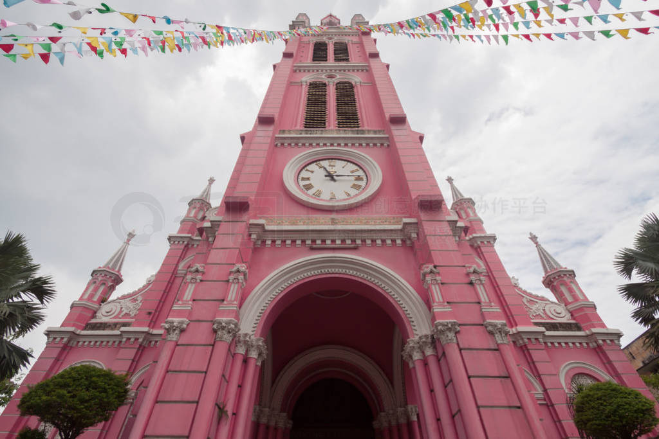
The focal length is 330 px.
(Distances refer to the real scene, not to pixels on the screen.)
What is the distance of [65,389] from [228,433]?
140 inches

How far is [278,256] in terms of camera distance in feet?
31.2

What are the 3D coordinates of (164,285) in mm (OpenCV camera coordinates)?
(-6610, 2629, 13359)

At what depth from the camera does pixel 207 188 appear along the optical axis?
59.3 feet

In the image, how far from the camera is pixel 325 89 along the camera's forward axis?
17.7 meters

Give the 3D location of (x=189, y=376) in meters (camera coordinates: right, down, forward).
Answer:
(-2.82, 3.17, 6.73)

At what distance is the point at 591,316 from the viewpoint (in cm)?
1319

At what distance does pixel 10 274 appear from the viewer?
327 inches

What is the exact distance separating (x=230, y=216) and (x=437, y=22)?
30.3 ft

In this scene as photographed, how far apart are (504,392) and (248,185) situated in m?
8.64

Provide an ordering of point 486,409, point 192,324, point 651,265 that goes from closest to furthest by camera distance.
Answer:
1. point 486,409
2. point 192,324
3. point 651,265

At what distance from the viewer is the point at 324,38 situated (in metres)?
23.6

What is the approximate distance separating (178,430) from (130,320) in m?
8.21

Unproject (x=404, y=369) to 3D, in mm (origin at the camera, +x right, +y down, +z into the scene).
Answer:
(2602, 5204, 11578)

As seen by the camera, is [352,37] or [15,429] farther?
[352,37]

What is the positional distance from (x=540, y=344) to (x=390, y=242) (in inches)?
289

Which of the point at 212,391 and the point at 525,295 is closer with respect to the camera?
the point at 212,391

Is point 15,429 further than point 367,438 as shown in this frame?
No

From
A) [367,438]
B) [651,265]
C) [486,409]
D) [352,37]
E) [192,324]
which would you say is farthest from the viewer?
[352,37]

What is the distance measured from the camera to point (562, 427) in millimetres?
10398

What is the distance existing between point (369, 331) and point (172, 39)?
10.9 meters

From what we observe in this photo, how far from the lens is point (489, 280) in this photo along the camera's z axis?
14.4 meters

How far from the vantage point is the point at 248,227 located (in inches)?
382
